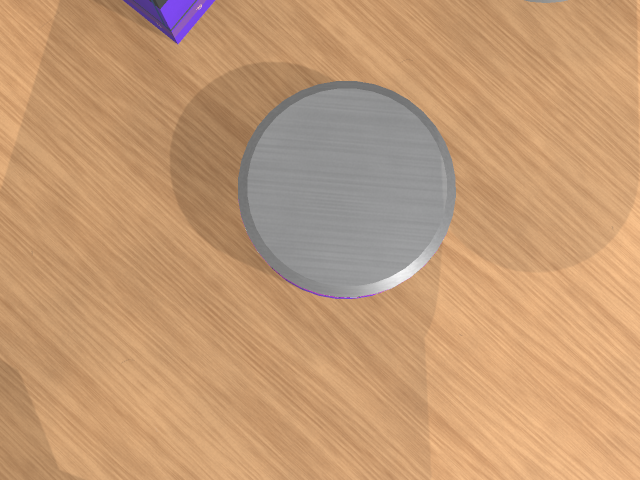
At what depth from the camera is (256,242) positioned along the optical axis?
0.366 m

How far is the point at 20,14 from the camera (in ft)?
1.336

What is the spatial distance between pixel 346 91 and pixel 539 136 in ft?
0.297

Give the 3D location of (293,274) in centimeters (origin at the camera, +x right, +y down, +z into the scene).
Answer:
(-1.0, 1.3, 36.4)

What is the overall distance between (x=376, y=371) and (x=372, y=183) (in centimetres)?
8.1

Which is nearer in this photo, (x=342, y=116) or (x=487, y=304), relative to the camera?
(x=342, y=116)

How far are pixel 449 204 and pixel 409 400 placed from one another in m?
0.085

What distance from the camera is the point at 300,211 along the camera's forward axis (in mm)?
365

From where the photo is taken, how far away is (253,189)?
366mm

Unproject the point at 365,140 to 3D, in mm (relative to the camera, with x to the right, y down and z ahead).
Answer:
(18, -38, 367)

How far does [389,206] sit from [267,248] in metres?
0.049

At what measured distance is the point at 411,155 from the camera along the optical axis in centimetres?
36.7

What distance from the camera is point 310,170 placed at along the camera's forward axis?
0.366 metres

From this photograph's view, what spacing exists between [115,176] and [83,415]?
10.0cm

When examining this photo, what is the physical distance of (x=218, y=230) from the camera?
1.310ft

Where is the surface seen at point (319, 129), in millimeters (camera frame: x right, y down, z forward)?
(0, -43, 368)

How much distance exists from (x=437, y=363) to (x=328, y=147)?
0.334 ft

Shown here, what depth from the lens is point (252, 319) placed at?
396 mm

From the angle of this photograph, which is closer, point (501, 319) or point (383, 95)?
point (383, 95)

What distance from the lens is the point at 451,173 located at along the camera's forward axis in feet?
1.210

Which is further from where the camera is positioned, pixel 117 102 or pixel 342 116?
pixel 117 102
